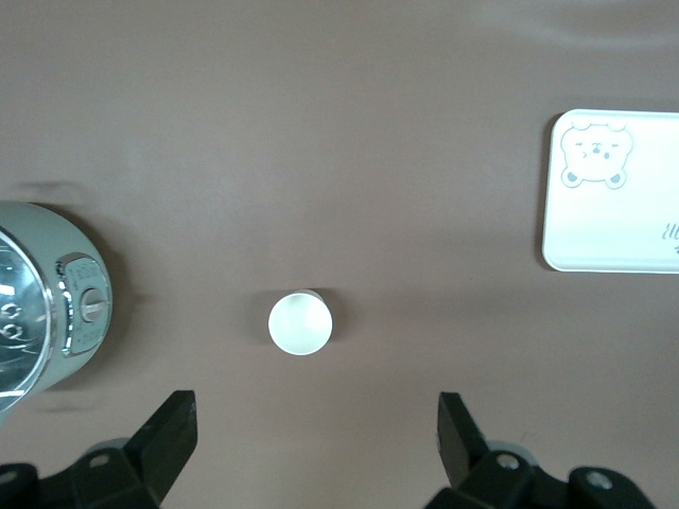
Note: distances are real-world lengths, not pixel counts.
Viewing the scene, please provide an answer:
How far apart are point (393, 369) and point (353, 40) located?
45.6 cm

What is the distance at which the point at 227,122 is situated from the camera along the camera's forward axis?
54.9 cm

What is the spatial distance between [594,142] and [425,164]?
236 millimetres

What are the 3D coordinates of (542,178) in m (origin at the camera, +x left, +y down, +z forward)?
(-0.278, -0.112, 0.570)

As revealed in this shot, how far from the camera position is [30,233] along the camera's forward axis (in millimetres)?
458

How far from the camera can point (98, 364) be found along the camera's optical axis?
22.89 inches

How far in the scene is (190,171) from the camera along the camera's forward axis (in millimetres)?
555

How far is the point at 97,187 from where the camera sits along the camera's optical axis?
1.816ft

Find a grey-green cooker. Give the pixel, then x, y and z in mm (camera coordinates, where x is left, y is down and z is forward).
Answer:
(42,297), at (319, 41, 434)

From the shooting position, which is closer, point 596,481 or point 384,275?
point 596,481

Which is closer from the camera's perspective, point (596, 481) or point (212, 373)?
point (596, 481)

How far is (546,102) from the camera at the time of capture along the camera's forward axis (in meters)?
0.558

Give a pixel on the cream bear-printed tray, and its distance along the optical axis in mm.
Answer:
(605,212), 574 mm

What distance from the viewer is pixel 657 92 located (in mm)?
560

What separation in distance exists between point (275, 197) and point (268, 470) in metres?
0.400

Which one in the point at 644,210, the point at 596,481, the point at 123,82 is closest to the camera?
the point at 596,481

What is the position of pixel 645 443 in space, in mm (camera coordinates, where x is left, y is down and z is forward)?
(-460, 281, 620)

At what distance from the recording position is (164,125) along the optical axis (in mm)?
547

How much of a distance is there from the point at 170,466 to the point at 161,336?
49.4 cm
